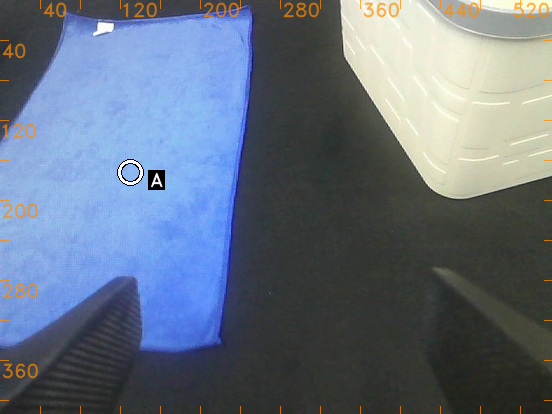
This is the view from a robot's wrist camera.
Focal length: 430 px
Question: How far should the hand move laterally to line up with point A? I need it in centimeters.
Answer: Close to 16.3 cm to the left.

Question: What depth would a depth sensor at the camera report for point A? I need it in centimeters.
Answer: The depth is 50.9 cm.

